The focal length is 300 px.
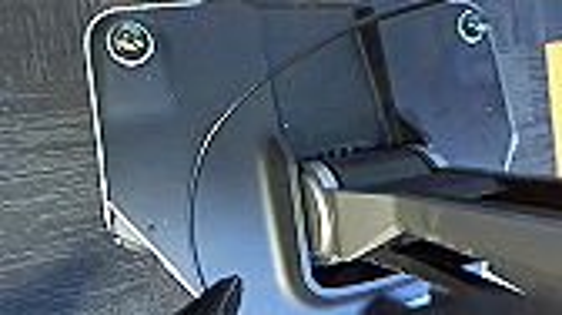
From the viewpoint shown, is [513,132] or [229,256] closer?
[229,256]

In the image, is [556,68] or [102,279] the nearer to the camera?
[102,279]

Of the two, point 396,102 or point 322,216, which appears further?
point 396,102

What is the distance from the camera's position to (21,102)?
0.583m

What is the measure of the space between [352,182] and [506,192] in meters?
0.141

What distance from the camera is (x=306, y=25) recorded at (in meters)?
0.502

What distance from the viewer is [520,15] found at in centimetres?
94.0

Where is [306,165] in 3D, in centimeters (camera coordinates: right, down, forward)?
(3.6, 0.0, 37.7)

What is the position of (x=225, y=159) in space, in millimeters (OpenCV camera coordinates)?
(-68, -9, 400)

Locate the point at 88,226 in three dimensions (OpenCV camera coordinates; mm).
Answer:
(-391, 125, 618)

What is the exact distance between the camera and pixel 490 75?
0.531 m

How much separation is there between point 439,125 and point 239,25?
355 millimetres

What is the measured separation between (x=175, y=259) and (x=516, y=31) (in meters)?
1.176

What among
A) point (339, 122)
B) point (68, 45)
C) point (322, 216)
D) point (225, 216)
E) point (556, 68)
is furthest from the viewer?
point (556, 68)

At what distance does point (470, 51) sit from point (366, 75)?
0.195m

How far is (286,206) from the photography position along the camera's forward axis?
38.8 cm

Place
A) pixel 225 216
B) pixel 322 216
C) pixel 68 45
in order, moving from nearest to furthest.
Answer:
pixel 322 216, pixel 225 216, pixel 68 45

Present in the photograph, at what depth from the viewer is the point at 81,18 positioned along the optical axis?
1.994 ft

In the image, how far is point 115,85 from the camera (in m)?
0.374

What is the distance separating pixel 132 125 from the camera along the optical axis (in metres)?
0.376

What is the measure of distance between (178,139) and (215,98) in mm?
74

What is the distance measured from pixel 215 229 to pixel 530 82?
43.75 inches

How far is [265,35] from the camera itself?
483mm
